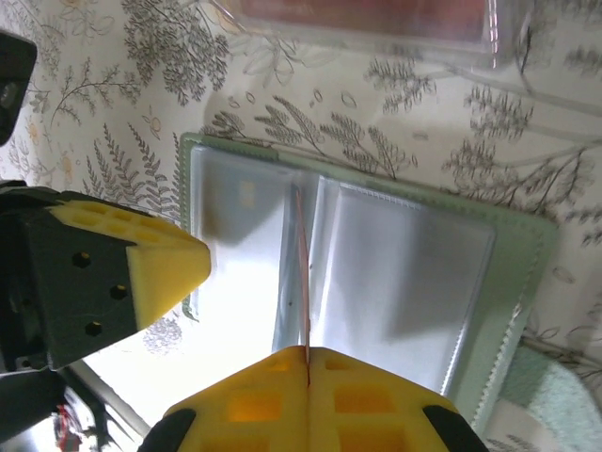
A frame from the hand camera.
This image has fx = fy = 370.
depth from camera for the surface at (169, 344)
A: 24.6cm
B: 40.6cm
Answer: A
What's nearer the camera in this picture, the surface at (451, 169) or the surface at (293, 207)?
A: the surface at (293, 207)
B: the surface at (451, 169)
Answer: B
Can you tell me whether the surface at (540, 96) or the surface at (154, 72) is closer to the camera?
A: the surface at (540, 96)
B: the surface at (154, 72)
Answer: A
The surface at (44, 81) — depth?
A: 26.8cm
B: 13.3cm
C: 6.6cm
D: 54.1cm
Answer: A
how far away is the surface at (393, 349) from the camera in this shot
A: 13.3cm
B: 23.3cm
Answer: A
